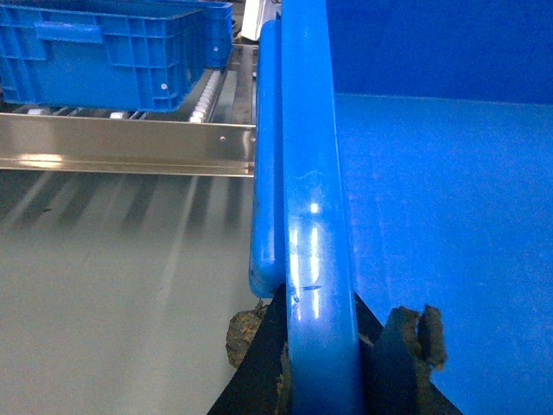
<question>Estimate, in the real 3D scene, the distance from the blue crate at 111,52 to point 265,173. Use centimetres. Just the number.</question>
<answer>65</answer>
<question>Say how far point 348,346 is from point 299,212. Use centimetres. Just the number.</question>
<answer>3</answer>
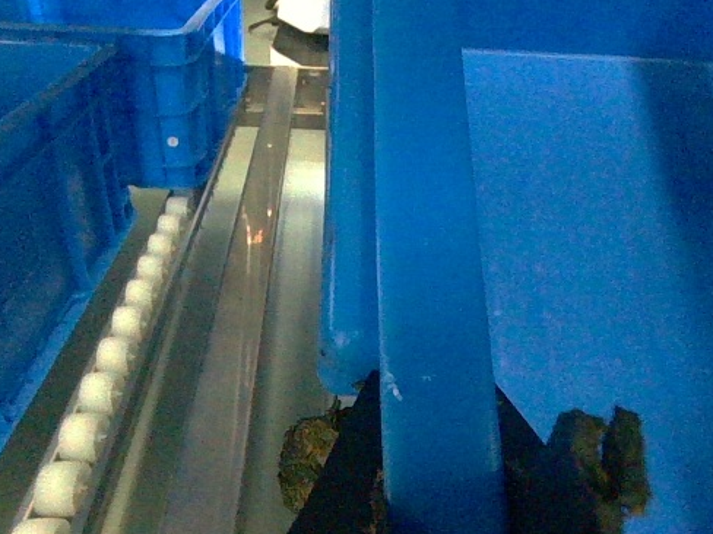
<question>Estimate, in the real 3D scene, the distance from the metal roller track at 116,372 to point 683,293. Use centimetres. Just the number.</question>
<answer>36</answer>
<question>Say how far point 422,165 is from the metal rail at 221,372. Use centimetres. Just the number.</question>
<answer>32</answer>
